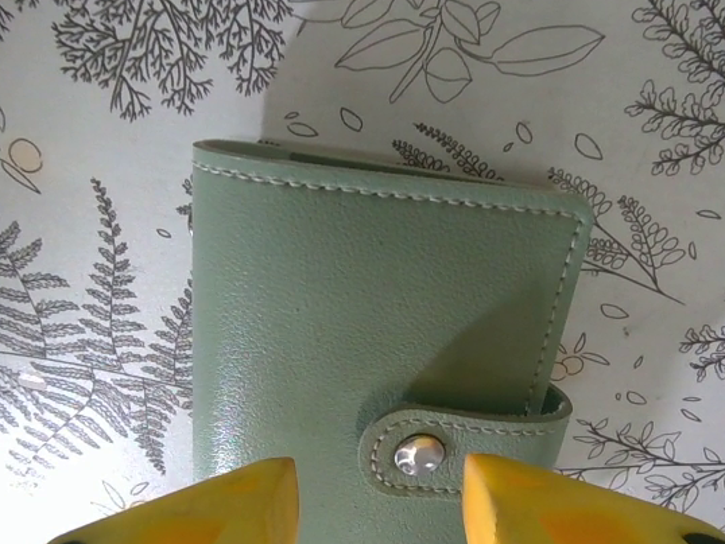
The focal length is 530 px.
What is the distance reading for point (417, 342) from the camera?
0.324ft

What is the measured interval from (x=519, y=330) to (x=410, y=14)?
0.063m

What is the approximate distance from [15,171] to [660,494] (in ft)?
0.566

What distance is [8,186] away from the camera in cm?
11.9

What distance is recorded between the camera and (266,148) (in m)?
0.108

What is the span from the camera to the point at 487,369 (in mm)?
101

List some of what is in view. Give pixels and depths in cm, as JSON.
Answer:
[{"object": "card holder", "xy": [371, 295], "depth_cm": 9.6}]

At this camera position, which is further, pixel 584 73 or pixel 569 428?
pixel 569 428

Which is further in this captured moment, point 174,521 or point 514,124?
point 514,124

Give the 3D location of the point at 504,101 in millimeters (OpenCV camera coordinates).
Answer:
(28, -33, 103)

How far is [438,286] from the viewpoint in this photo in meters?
0.096

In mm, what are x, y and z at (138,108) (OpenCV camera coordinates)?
(-47, -34, 110)

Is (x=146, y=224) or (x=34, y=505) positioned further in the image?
(x=34, y=505)

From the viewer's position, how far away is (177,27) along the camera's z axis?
10.4 cm

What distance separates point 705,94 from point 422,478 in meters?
0.093

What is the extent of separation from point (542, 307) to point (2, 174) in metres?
0.119

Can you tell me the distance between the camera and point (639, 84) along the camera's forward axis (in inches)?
3.92

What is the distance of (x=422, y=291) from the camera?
0.315 feet
